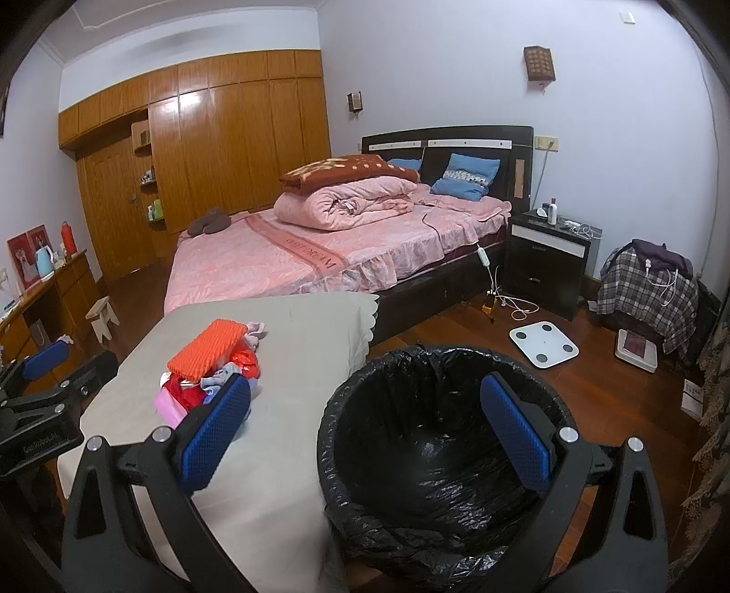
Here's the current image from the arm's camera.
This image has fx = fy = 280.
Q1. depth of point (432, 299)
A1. I'd estimate 1384 millimetres.

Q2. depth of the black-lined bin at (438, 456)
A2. I'd estimate 436 millimetres.

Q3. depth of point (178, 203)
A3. I'd estimate 2592 millimetres.

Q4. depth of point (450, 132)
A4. I'd estimate 1810 millimetres.

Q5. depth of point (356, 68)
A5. I'd estimate 2349 millimetres.

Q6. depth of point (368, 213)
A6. I'd estimate 1417 millimetres.

